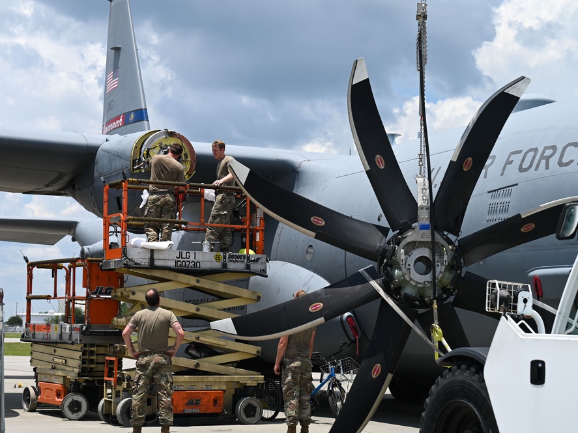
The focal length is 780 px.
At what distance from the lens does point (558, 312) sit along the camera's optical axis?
445 cm

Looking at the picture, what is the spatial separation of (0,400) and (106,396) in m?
2.62

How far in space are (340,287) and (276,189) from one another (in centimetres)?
118

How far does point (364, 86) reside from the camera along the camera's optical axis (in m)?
7.87

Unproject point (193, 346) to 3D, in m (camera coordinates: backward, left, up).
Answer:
(-10.44, 1.27, -1.74)

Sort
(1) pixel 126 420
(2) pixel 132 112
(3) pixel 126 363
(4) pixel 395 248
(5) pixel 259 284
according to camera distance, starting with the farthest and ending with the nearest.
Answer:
(3) pixel 126 363 > (2) pixel 132 112 > (5) pixel 259 284 > (1) pixel 126 420 > (4) pixel 395 248

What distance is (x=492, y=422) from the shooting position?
15.0ft

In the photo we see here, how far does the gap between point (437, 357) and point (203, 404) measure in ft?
13.5

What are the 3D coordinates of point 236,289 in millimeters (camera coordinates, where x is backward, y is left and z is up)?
(-10420, 705, -975)

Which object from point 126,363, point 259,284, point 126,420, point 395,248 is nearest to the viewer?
point 395,248

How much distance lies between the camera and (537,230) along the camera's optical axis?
724 cm

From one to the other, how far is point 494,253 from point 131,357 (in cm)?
431

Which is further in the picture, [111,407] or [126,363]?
[126,363]

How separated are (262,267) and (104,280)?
3.08 meters

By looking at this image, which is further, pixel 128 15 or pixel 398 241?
pixel 128 15

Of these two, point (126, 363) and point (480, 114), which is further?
point (126, 363)

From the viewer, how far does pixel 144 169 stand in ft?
37.3

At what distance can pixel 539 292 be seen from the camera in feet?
24.6

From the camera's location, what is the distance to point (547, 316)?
6.60 metres

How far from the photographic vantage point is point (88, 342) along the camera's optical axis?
10795mm

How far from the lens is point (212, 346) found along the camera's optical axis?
33.4 ft

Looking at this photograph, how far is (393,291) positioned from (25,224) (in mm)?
13211

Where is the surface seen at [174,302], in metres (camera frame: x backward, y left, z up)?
(-9.83, 1.45, -1.09)
